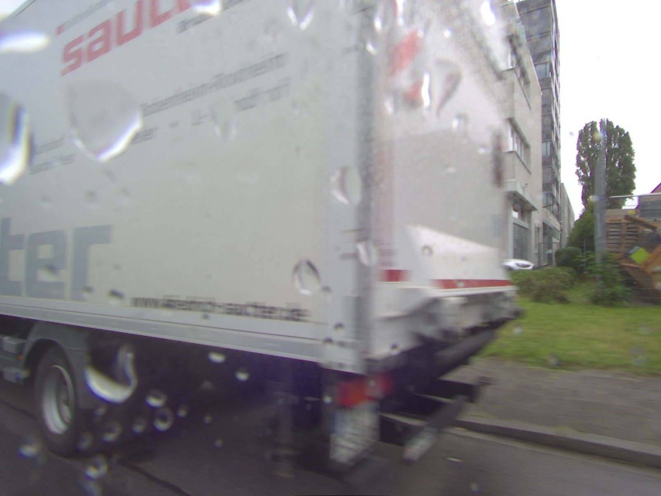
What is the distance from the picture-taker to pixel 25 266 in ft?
11.4

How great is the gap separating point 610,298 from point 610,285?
11.9 inches

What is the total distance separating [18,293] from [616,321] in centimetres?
884

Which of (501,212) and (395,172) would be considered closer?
(395,172)

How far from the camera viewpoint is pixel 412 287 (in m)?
1.82

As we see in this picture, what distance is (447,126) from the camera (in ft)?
7.54

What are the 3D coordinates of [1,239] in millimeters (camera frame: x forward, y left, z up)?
(3811, 3021, 76)

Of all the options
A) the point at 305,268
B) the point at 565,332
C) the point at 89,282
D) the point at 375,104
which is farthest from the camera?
the point at 565,332

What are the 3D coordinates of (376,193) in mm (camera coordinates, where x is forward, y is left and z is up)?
(1639, -189, 212)

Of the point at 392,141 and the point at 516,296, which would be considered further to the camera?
the point at 516,296

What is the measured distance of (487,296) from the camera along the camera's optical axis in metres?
2.57

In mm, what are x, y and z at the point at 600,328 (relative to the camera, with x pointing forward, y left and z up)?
(6733, -4585, -1309)

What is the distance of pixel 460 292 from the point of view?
204 centimetres

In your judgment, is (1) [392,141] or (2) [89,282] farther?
(2) [89,282]

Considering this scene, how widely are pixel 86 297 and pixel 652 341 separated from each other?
23.1 feet

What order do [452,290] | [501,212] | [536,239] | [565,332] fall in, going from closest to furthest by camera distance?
[452,290]
[501,212]
[565,332]
[536,239]

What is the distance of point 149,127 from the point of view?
8.40ft

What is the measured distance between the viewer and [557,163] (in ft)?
203

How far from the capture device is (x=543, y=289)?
10.00m

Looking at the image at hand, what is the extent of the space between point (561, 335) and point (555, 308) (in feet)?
10.4

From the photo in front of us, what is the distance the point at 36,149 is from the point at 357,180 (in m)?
3.22

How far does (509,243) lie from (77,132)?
11.9 ft

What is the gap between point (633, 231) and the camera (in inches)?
597
